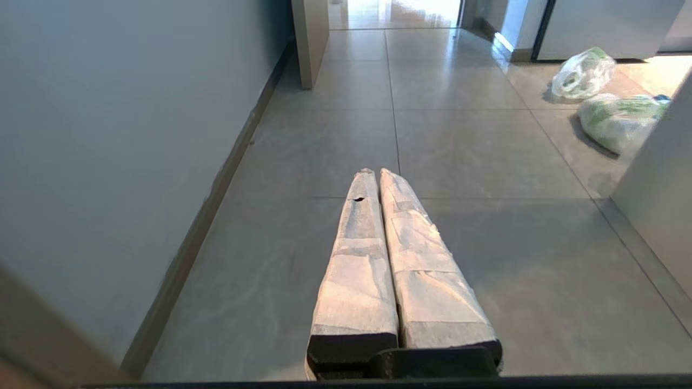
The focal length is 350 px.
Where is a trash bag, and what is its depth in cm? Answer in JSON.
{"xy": [582, 77], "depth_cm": 157.4}
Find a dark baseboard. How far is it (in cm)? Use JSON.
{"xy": [147, 336], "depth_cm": 75.6}
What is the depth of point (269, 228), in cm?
105.2
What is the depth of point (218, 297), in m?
0.876
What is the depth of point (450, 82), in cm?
178.7
